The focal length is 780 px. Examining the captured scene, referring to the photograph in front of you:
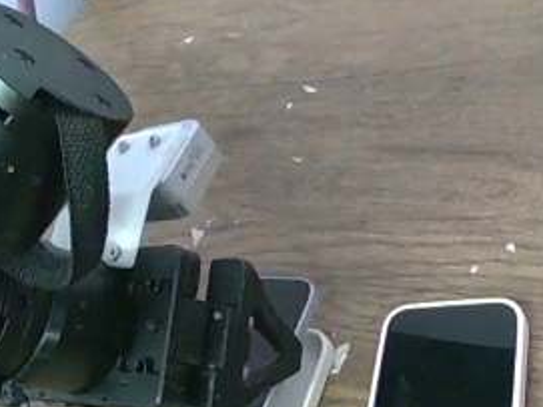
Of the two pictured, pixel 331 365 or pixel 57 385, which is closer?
pixel 57 385

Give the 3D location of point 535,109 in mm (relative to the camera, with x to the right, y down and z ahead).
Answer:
(160, -57, 463)

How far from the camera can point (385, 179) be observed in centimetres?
49.1

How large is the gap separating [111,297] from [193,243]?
233 mm

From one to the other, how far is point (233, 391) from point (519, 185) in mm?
213

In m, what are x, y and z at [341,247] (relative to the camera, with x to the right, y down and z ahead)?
(0.043, 0.027, 0.474)

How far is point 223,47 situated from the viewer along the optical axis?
2.266 feet

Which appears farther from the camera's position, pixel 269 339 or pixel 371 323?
pixel 371 323

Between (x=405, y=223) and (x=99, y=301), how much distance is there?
21.3 cm

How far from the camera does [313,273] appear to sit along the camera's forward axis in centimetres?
47.1

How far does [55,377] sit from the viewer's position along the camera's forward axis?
30.1 cm

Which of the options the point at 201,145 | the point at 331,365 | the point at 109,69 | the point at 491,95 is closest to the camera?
the point at 201,145

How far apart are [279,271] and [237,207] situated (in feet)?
0.260

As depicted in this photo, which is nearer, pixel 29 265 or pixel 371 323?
pixel 29 265

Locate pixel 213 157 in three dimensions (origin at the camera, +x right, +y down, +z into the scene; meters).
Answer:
(-0.026, -0.021, 0.362)

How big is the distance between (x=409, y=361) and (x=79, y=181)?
0.691ft

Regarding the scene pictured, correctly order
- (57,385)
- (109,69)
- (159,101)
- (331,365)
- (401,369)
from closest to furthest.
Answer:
1. (57,385)
2. (401,369)
3. (331,365)
4. (159,101)
5. (109,69)

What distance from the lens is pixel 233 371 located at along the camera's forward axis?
318mm

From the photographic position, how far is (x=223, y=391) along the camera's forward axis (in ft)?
1.025

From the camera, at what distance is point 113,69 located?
0.767 m

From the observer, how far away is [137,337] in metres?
0.315

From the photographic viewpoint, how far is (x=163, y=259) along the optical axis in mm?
319
